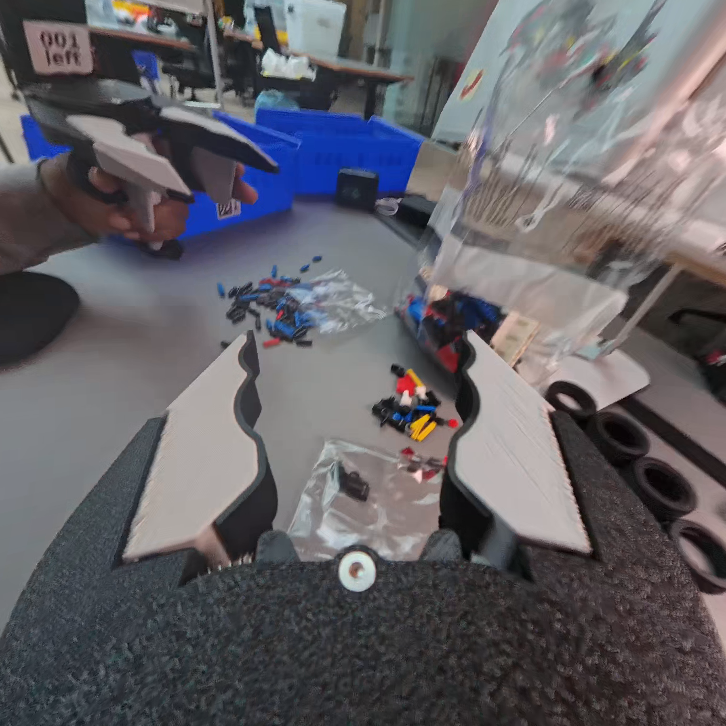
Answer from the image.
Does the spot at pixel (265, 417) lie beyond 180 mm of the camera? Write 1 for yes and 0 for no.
1
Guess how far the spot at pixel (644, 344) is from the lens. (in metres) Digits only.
0.417
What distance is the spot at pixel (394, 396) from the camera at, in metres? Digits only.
0.291
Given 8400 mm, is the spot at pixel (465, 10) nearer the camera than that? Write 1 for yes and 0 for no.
1
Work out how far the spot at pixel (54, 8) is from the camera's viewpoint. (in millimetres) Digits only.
203
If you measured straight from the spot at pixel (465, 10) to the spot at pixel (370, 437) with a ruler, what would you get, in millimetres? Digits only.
6028
